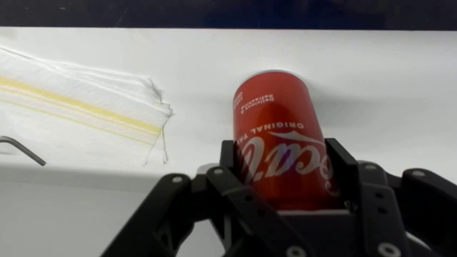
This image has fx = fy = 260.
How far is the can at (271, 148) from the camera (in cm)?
15.1
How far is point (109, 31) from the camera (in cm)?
16.7
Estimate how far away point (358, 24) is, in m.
0.15
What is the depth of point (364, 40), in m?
0.15
